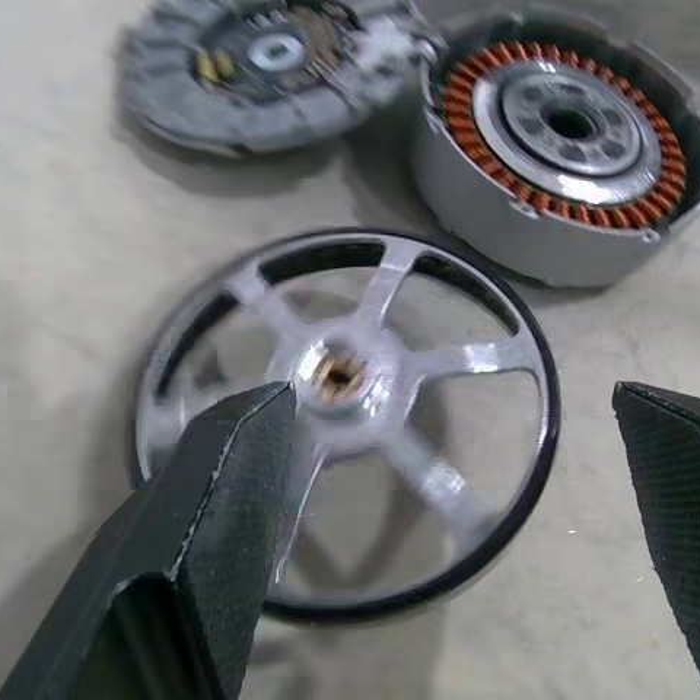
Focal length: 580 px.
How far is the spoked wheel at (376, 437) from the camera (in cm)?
14.2
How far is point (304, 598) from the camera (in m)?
0.117
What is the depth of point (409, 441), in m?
0.135
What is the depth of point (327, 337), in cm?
14.0
